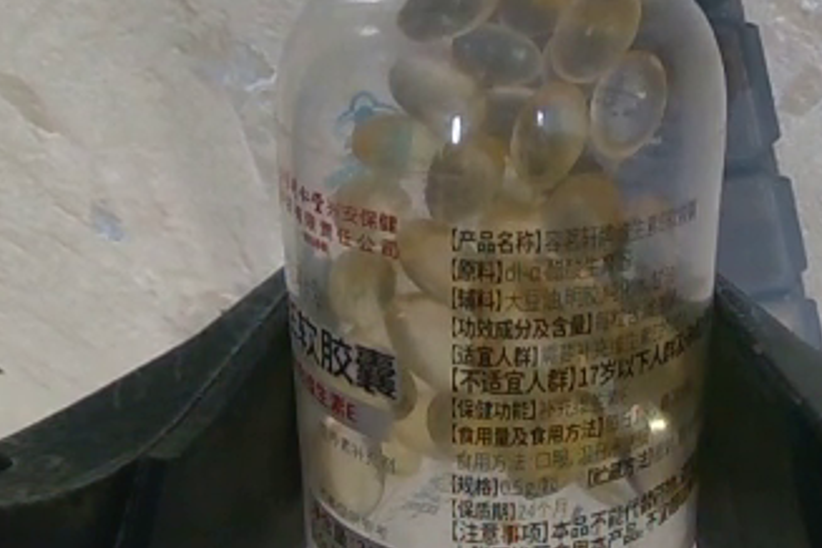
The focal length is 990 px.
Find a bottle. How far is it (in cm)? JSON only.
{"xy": [501, 101], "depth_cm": 9.5}
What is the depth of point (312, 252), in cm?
10.4
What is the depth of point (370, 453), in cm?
10.5
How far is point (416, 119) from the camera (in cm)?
9.6
